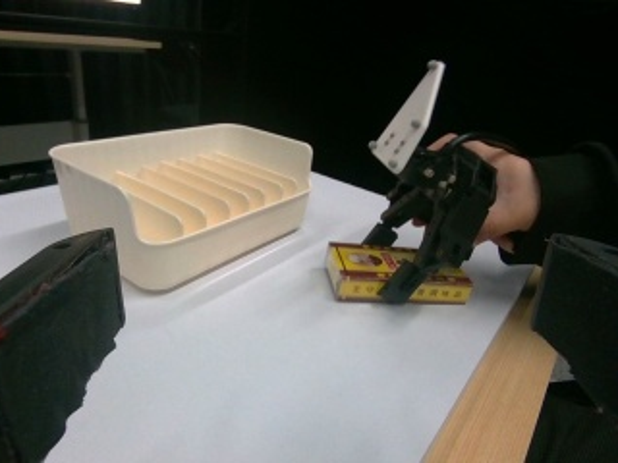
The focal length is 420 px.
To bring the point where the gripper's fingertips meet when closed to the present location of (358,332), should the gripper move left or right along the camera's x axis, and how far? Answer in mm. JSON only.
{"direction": "right", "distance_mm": 34}

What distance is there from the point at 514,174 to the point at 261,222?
22.3 centimetres

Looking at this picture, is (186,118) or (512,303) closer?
(512,303)

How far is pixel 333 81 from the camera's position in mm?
1035

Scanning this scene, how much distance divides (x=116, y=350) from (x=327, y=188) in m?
0.406

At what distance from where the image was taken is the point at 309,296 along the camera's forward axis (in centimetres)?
36.4

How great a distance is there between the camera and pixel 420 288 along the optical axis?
1.203ft

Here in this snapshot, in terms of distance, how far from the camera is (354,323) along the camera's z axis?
338 mm

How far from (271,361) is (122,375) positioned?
0.313 feet

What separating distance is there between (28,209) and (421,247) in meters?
0.408

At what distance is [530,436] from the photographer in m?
0.284

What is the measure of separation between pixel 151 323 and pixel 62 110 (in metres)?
1.923

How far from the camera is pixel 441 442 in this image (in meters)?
0.267

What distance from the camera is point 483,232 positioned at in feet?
1.158

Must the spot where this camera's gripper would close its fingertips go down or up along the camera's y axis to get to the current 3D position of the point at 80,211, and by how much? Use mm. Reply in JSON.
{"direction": "up", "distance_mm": 24}

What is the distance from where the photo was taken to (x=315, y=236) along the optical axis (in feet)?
1.552

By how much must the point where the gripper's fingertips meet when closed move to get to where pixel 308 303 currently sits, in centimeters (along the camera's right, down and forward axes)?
(-0.5, 5.3, 24.0)

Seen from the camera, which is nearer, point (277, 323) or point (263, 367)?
point (263, 367)

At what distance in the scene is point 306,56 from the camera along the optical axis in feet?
3.492

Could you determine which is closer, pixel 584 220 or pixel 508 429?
pixel 508 429

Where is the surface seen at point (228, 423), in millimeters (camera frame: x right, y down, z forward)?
(-46, 110, 237)

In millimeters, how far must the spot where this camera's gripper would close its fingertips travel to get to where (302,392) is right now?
179

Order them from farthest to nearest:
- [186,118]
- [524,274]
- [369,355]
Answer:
[186,118]
[524,274]
[369,355]

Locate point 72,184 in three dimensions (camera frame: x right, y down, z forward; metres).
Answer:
(-0.191, -0.038, 0.328)

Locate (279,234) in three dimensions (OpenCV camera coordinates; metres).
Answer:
(-0.032, 0.003, 0.442)

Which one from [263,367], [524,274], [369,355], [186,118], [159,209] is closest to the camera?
[263,367]

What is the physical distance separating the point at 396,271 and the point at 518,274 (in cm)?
18.0
